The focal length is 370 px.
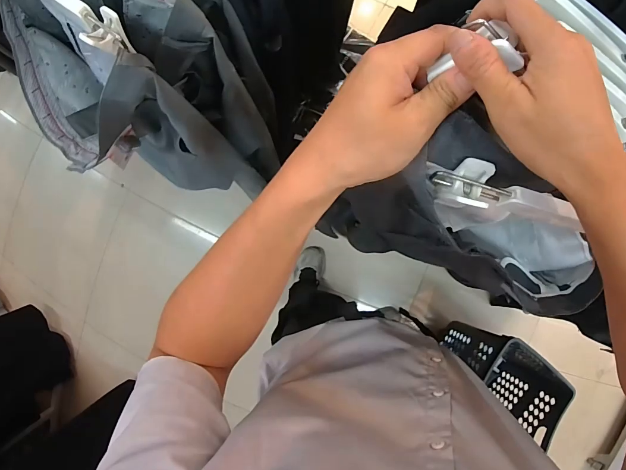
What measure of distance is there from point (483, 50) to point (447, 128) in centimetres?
6.2

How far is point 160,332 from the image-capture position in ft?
0.914

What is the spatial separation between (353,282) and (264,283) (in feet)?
4.230

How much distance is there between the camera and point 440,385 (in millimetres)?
328

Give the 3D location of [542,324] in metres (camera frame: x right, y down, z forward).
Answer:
(1.017, 0.429, 1.377)

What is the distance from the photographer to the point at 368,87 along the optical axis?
0.179m

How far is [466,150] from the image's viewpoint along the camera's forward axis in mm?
212

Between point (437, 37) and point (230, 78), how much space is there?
25.9cm

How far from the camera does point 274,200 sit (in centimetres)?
22.0

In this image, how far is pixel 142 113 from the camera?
0.372 m

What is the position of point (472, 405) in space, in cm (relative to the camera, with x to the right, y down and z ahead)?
(14.2, 16.3, 29.1)

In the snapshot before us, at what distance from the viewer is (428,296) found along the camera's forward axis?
1379 millimetres

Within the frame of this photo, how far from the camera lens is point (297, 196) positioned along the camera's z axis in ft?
0.701

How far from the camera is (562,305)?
0.361m

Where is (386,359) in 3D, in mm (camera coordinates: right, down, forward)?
(75, 135, 370)
